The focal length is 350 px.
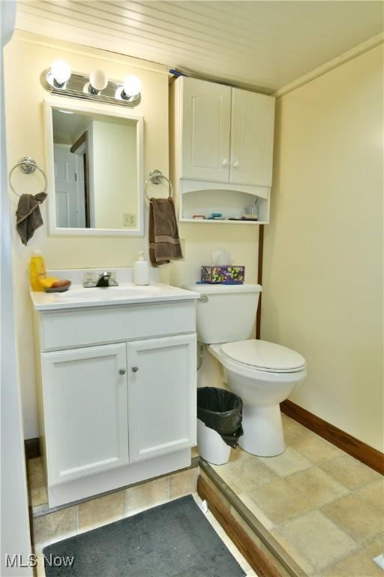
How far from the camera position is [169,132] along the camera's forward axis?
2.01 metres

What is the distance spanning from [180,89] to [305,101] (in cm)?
73

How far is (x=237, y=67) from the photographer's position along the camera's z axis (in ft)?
6.22

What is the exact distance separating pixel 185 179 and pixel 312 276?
0.91 meters

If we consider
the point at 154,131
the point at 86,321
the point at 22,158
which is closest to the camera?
the point at 86,321

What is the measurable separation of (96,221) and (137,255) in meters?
0.29

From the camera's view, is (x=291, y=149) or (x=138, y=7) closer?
(x=138, y=7)

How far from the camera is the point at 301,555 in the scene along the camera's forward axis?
4.05ft

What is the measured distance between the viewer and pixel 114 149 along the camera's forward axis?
1.85 m

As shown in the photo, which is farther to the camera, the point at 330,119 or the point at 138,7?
the point at 330,119

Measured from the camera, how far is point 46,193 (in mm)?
1684

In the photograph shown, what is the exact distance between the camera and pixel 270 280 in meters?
2.36

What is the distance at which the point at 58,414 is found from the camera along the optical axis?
53.1 inches

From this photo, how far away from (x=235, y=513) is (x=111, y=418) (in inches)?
25.2

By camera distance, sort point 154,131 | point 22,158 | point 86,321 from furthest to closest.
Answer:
point 154,131 > point 22,158 > point 86,321

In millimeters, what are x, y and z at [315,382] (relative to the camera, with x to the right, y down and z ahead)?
(714, 541, 2031)

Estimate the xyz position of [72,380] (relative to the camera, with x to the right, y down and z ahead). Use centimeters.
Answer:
(-46, 36, 136)

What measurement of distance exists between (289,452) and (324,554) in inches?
23.2

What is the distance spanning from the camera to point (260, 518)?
139 cm

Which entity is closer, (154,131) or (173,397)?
(173,397)

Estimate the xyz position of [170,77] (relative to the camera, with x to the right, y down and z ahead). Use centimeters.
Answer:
(-12, -117, 194)

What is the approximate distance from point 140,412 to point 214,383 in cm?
85

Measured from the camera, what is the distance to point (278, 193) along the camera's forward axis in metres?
2.25
